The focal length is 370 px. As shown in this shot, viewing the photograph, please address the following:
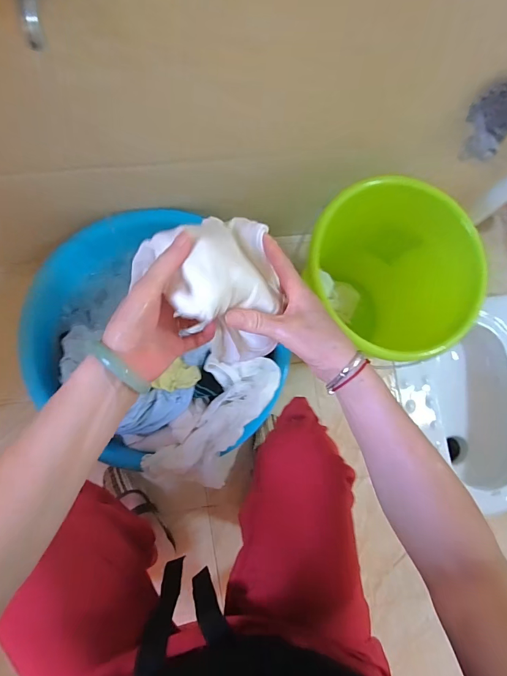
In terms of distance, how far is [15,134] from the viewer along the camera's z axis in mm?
658

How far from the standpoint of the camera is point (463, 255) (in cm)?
68.1

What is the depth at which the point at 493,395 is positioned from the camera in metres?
1.02

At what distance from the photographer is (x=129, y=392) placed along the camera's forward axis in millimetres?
307

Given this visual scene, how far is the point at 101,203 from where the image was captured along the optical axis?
0.82 meters

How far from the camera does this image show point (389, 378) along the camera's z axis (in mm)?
914

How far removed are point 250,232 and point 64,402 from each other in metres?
0.25

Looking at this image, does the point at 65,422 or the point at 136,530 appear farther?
the point at 136,530

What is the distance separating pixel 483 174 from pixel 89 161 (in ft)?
2.56

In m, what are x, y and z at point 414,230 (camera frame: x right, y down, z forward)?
(0.309, -0.196, 0.752)

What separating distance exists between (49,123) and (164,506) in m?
0.77

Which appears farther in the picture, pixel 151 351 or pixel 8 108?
pixel 8 108

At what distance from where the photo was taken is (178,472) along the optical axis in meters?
0.61

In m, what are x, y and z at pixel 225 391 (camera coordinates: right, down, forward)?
(-0.055, 0.108, 0.681)

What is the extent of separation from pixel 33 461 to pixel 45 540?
66mm

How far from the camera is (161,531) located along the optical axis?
71.3 cm

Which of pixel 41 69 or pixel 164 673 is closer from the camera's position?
pixel 164 673

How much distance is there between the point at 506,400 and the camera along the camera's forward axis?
98.8cm

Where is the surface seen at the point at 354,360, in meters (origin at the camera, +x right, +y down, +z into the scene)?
(0.094, 0.025, 0.344)

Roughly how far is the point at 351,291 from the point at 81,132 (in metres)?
0.65

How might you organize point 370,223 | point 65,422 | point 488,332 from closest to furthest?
point 65,422, point 370,223, point 488,332

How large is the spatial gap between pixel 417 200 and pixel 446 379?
54.4 centimetres

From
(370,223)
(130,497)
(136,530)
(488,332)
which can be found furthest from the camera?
(488,332)
